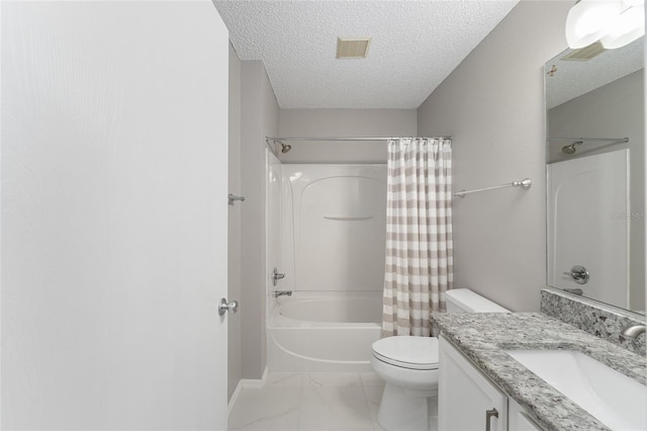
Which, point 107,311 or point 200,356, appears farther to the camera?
point 200,356

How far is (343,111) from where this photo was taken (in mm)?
3400

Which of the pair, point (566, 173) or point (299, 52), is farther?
point (299, 52)

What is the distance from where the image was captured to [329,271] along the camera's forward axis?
347 cm

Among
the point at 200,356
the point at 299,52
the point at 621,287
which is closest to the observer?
the point at 200,356

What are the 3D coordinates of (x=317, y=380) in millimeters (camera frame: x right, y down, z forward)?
(-42, 1247, 2492)

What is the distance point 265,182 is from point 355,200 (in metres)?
1.29

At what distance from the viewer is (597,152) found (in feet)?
4.11

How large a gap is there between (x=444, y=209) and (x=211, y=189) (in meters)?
1.94

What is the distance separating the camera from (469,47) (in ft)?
7.14

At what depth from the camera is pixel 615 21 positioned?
46.1 inches

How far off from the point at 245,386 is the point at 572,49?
271 cm

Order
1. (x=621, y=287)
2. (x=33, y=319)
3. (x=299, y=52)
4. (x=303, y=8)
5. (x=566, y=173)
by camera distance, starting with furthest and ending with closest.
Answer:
(x=299, y=52)
(x=303, y=8)
(x=566, y=173)
(x=621, y=287)
(x=33, y=319)

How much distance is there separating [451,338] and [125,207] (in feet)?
3.57

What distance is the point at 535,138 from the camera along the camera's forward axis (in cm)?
160

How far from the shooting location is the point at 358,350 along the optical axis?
103 inches

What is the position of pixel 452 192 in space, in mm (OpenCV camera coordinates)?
(992, -175, 2543)

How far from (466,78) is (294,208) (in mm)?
1950

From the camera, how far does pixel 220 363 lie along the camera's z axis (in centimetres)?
116

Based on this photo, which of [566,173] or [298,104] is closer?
[566,173]

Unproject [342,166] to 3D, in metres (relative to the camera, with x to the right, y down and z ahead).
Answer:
(0.20, -0.51, 3.46)

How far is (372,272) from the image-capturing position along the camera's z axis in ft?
11.5

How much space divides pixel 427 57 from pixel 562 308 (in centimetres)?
179
